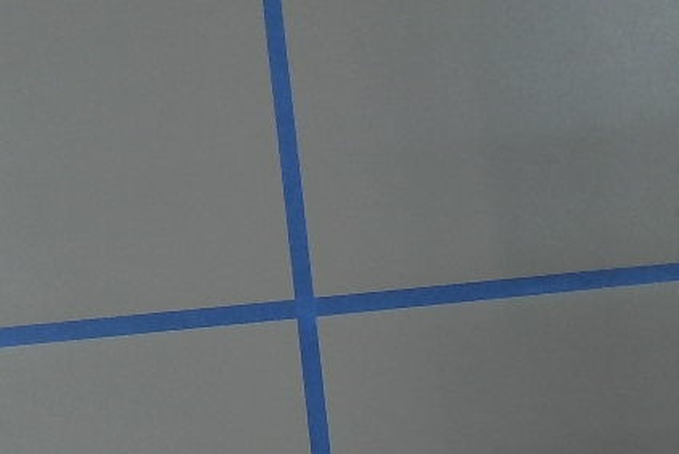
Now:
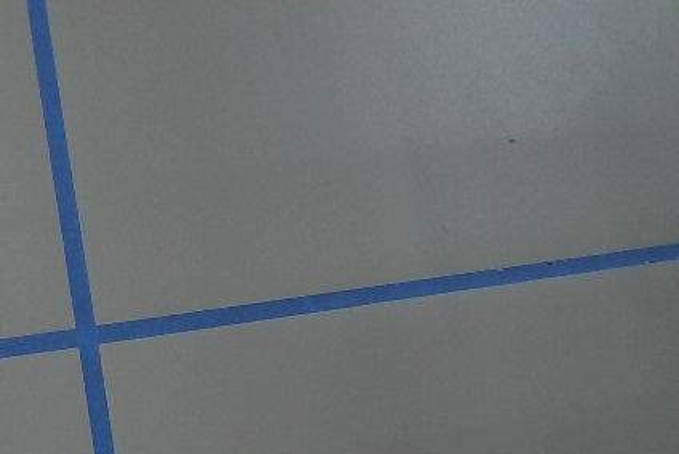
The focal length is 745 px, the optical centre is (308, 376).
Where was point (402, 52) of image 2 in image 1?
[644, 19]
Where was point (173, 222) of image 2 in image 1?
[396, 194]
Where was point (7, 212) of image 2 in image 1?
[234, 179]
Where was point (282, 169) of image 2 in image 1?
[510, 142]
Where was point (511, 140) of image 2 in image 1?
out of view
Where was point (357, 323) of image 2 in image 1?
[580, 308]
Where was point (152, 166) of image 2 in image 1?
[378, 135]
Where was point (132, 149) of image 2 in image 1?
[358, 118]
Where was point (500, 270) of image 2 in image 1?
out of view
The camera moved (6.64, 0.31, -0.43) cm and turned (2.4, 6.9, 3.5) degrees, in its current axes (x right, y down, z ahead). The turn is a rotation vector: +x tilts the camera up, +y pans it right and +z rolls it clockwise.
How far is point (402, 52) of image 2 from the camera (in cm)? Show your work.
Same point in image 1: (644, 19)
Lens distortion: small
With the camera's turn undone = (644, 19) rotated by (-2.4, -6.9, -3.5) degrees = (516, 55)
Parallax in x = 516 - 402 = 114 px
Pixels from centre = 516 - 308 = 208 px
Depth = (focal length * move right - pixels from centre * move ahead) / parallax = (745 * 6.64 - 208 * (-0.43)) / 114 = (4946.8 - (-89.44)) / 114 = 5036.24 / 114 = 44.2 cm
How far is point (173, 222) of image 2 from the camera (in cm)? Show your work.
Same point in image 1: (396, 194)
Lens distortion: small
With the camera's turn undone = (396, 194) rotated by (-2.4, -6.9, -3.5) degrees = (295, 226)
Parallax in x = 295 - 173 = 122 px
Pixels from centre = 295 - 308 = -13 px
Depth = (focal length * move right - pixels from centre * move ahead) / parallax = (745 * 6.64 - (-13) * (-0.43)) / 122 = (4946.8 - 5.59) / 122 = 4941.21 / 122 = 40.5 cm
